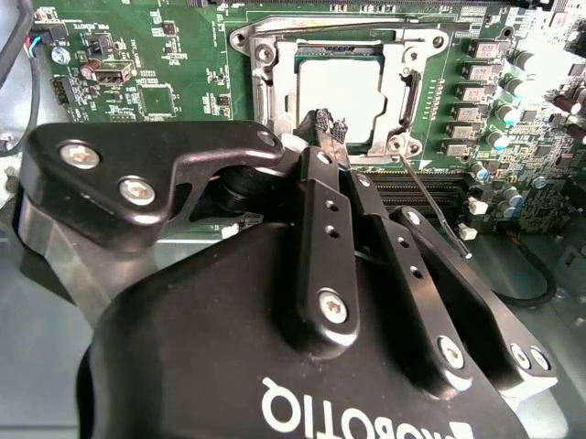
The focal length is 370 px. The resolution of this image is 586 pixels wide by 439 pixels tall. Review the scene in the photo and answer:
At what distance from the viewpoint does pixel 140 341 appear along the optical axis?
0.184 feet

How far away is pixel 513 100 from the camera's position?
7.37 inches

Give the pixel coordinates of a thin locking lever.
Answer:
(431,198)

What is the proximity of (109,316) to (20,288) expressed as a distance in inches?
7.48

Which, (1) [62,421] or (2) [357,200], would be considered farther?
(1) [62,421]

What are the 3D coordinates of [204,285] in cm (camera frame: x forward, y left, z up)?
(6.9, 1.6, -1.3)

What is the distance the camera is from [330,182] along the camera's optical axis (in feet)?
0.40

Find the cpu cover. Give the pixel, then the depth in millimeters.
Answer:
(395,65), 168 millimeters

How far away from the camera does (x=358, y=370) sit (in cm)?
6.9

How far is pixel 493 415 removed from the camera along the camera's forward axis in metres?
0.07

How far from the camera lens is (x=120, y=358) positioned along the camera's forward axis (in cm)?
5.5

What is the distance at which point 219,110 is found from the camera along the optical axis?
190mm

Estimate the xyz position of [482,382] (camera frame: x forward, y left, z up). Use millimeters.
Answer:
(80, -43, -37)

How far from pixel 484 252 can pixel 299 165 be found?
0.540 feet

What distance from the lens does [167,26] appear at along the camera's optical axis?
165 millimetres

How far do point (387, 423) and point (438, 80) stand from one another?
168mm

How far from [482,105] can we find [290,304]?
17.3 cm

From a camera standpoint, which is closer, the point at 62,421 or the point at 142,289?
the point at 142,289

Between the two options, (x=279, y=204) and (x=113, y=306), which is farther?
(x=279, y=204)
